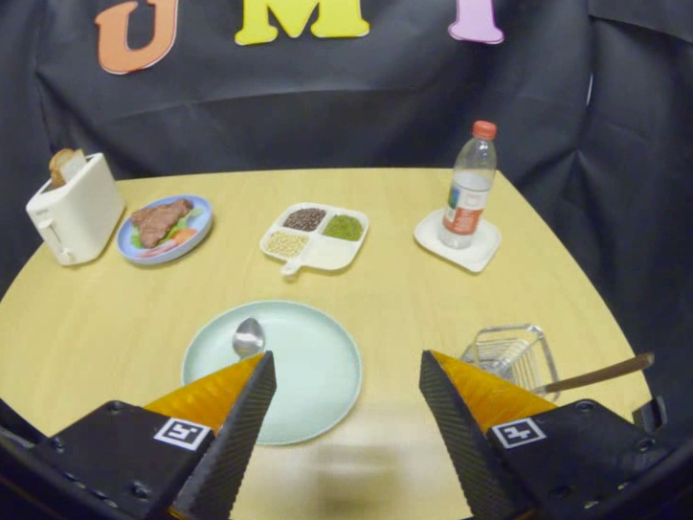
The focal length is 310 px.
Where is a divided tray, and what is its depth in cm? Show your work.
Location: (316, 238)
Edges: (259, 242), (366, 232)
Span in pixels = sqrt((366 - 259)**2 + (242 - 232)**2) = 107 px
Real span ~ 18.0 cm
Distance = focal length * real span / span in pixels = 310 * 18.0 / 107 = 52.1 cm
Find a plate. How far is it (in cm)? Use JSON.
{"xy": [310, 371], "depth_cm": 31.0}
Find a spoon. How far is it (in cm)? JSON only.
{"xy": [248, 339], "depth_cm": 33.4}
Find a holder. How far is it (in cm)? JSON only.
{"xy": [513, 356], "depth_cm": 29.5}
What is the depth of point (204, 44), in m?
0.61
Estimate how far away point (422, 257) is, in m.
0.49
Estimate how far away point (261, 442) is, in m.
0.22
